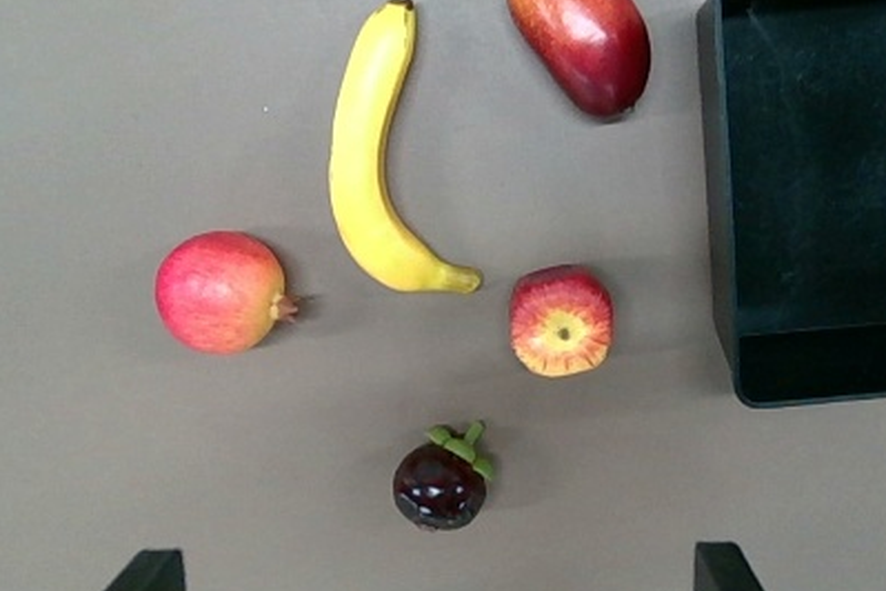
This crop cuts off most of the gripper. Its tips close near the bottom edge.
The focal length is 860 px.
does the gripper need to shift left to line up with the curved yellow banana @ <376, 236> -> Yes.
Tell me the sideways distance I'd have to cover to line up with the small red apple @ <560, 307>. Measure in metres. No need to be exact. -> Right by 0.05 metres.
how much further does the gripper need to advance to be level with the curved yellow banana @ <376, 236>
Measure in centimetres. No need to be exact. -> 38 centimetres.
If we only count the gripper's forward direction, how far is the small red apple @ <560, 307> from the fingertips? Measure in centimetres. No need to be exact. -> 35 centimetres.
